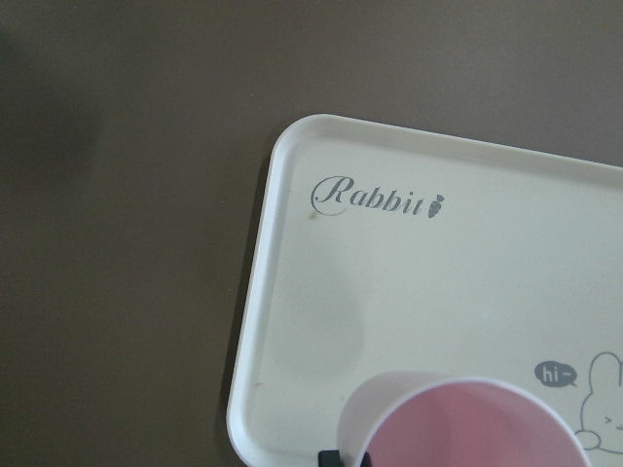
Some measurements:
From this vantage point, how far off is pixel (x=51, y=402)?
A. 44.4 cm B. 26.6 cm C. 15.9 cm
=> B. 26.6 cm
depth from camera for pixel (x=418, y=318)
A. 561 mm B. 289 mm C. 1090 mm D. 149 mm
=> B. 289 mm
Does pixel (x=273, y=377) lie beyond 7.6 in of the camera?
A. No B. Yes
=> B. Yes
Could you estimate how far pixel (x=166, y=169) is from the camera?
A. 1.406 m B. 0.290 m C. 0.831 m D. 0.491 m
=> B. 0.290 m
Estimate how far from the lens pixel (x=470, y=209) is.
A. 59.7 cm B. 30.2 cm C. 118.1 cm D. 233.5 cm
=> B. 30.2 cm
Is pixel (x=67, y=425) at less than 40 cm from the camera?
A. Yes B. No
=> A. Yes
